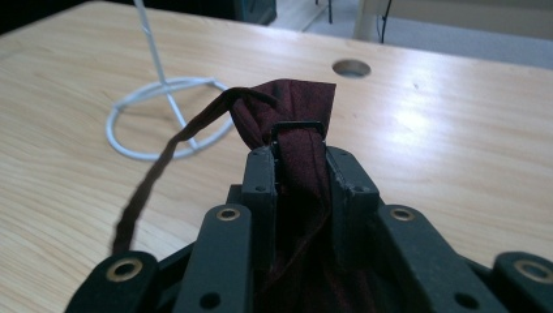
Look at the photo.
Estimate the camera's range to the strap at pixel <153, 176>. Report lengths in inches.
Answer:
From the viewpoint of this photo, the strap at pixel <153, 176> is 9.7 inches away.
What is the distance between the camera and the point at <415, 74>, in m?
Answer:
The distance from the camera to the point at <415, 74> is 0.350 meters.
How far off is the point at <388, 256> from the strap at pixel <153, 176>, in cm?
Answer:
The distance separating the strap at pixel <153, 176> and the point at <388, 256> is roughly 22.6 centimeters.
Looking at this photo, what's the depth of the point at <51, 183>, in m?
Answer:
The range from the camera to the point at <51, 183> is 0.243 meters.
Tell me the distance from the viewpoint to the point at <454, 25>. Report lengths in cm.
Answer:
The point at <454, 25> is at a depth of 127.6 centimeters.
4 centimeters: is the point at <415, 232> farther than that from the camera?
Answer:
yes
